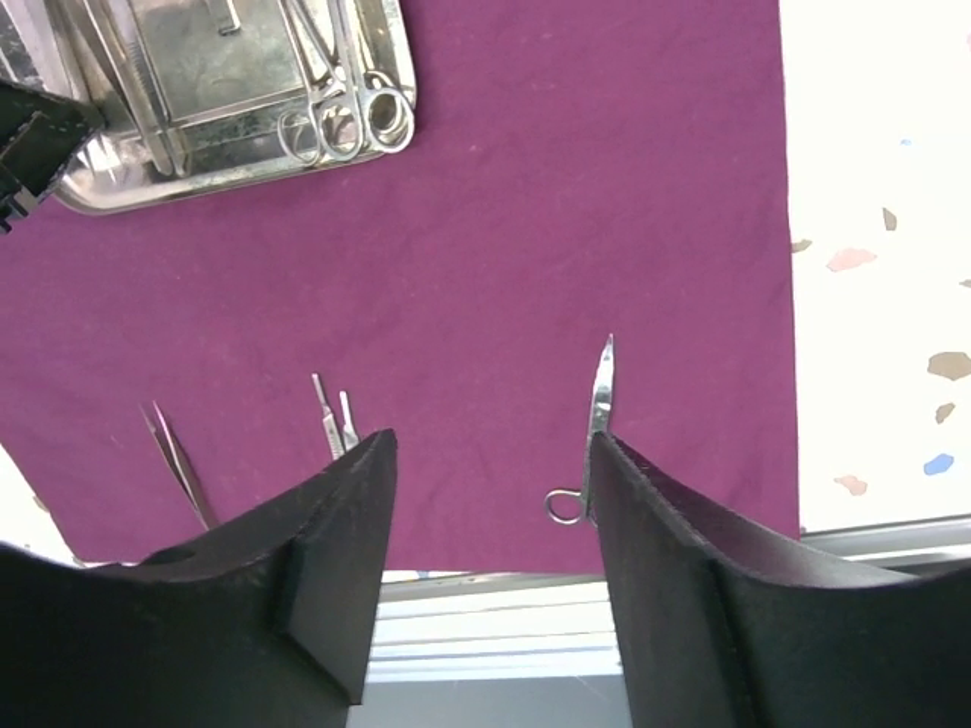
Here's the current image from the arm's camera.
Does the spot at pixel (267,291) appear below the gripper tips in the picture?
No
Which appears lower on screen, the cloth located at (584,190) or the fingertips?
The fingertips
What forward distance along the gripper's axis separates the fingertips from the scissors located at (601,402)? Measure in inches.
4.7 inches
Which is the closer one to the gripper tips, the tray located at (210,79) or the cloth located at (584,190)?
The cloth
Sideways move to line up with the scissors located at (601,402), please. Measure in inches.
Right 2.3 inches
